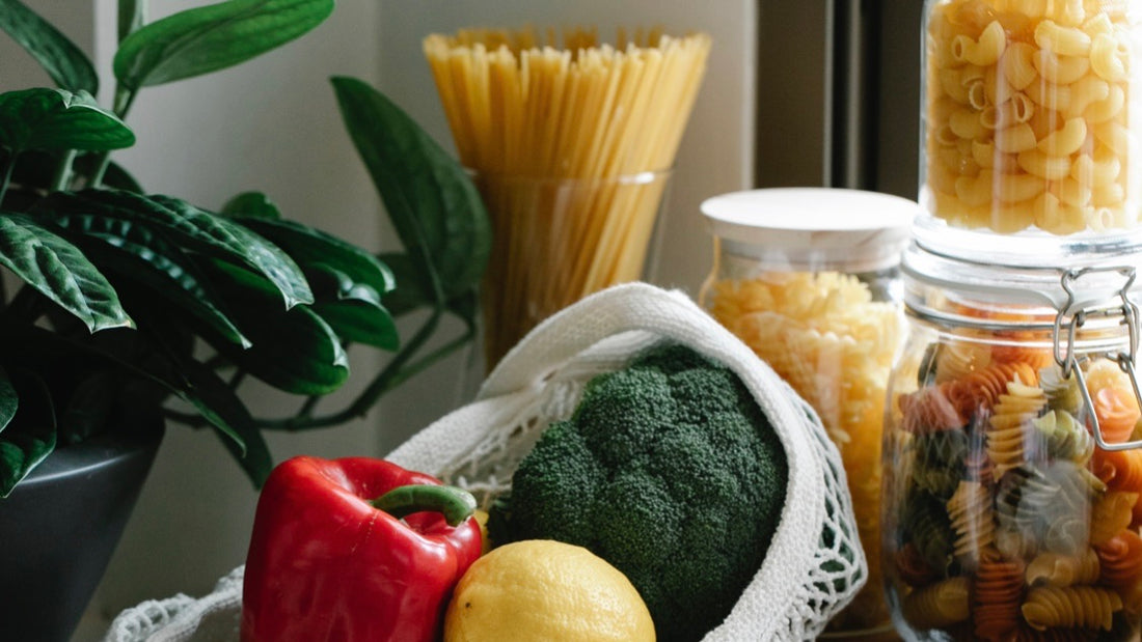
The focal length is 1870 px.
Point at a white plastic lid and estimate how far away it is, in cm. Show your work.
Pixel: (813, 226)
Endpoints: (706, 217), (909, 230)
Span in pixels = sqrt((909 - 706)**2 + (230 - 217)**2) = 203 px
Actual span ~ 8.7 cm
Depth = focal length * actual span / span in pixels = 1870 * 8.7 / 203 = 80.1 cm
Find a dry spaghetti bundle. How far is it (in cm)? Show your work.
Pixel: (563, 157)
Endpoints: (492, 364), (586, 31)
Span in pixels = sqrt((586 - 492)**2 + (364 - 31)**2) = 346 px
Actual span ~ 16.6 cm
Depth = focal length * actual span / span in pixels = 1870 * 16.6 / 346 = 89.7 cm
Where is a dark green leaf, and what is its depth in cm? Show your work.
Pixel: (187, 232)
Endpoints: (53, 194), (304, 276)
Span in pixels = sqrt((304 - 53)**2 + (276 - 194)**2) = 264 px
Actual span ~ 10.1 cm
Depth = focal length * actual span / span in pixels = 1870 * 10.1 / 264 = 71.5 cm
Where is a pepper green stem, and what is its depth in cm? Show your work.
Pixel: (427, 502)
Endpoints: (370, 502), (476, 504)
Span in pixels = sqrt((476 - 370)**2 + (504 - 502)**2) = 106 px
Actual span ~ 4.0 cm
Depth = focal length * actual span / span in pixels = 1870 * 4.0 / 106 = 70.6 cm
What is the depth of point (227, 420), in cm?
79.0
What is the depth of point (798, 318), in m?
0.793
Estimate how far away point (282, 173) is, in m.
0.978
